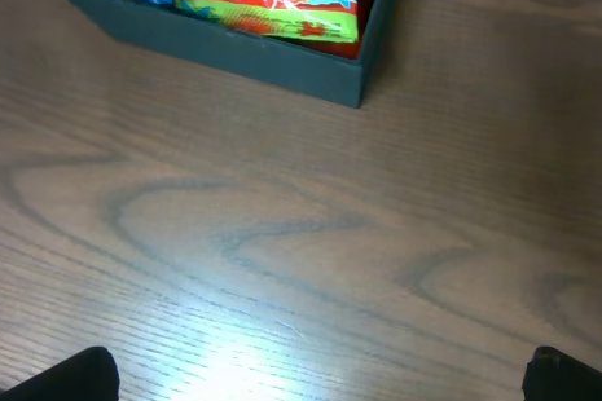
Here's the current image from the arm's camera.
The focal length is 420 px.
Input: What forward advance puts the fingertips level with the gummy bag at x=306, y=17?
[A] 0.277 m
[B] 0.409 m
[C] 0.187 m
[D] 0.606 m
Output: [C]
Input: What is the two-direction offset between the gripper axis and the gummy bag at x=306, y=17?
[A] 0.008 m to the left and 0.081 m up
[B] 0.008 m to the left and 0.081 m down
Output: [A]
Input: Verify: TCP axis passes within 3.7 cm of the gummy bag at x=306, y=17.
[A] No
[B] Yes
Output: [A]
